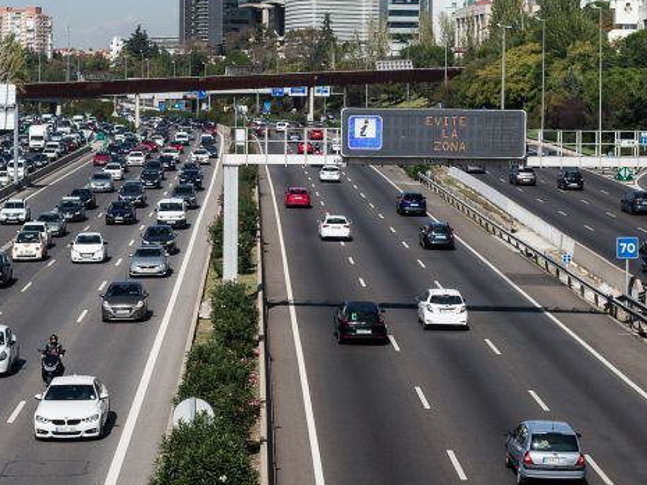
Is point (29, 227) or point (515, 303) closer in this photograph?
point (515, 303)

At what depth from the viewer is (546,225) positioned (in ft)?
247

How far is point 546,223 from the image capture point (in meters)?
77.8

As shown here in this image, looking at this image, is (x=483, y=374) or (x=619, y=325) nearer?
(x=483, y=374)

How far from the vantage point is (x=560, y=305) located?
54.9 meters

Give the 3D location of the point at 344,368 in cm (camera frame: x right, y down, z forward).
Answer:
(58, 349, 4176)

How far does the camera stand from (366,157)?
164 feet

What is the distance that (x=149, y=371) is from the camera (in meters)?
40.9

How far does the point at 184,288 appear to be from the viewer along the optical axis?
2234 inches

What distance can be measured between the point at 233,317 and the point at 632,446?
12.6 metres

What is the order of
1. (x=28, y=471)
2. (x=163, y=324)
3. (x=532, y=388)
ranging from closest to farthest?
(x=28, y=471) < (x=532, y=388) < (x=163, y=324)

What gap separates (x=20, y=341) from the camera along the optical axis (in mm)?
46057

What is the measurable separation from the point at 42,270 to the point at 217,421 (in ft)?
118

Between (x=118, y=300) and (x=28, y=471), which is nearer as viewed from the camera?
(x=28, y=471)

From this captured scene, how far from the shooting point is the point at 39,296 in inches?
2169

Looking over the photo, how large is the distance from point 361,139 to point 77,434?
1969cm

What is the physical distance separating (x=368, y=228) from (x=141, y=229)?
39.3 feet

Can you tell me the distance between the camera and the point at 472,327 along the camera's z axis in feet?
163

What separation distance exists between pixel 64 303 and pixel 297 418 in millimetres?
20310

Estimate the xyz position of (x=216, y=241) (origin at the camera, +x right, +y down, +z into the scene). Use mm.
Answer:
(-4527, -61, 63718)

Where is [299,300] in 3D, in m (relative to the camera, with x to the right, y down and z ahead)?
(-0.86, 2.12, 54.75)

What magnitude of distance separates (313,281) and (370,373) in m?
18.7

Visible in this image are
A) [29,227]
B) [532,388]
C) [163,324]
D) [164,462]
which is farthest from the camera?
[29,227]
